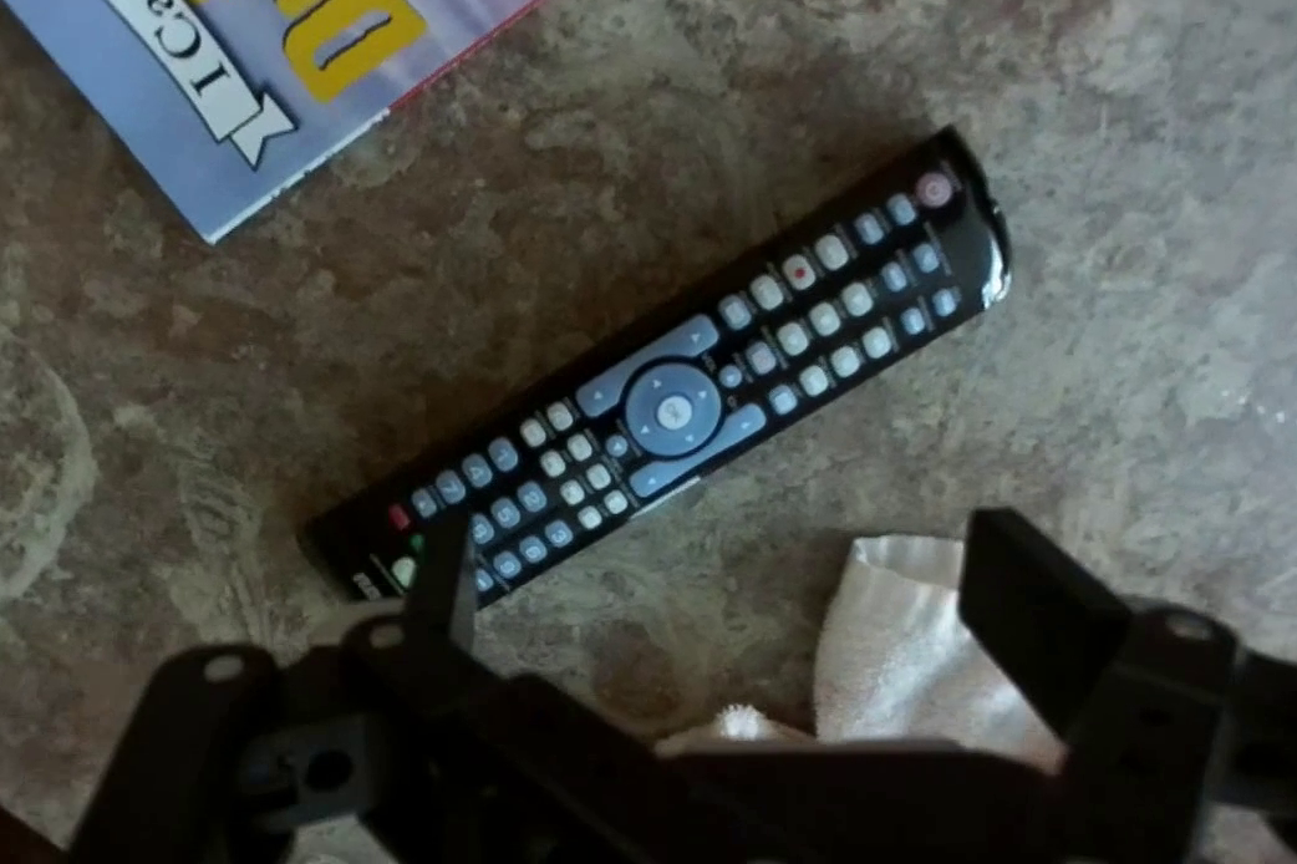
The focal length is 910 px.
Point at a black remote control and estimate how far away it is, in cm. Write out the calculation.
Pixel: (881, 270)
Edges: (356, 592), (993, 202)
Size in pixels = √((993 − 356)² + (592 − 202)²) = 747 px
Physical size ≈ 19.5 cm
Distance from the camera = focal length × physical size ÷ size in pixels = 910 × 19.5 ÷ 747 = 23.8 cm
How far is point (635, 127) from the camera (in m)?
0.24
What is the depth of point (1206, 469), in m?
0.29
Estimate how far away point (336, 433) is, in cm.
26.2
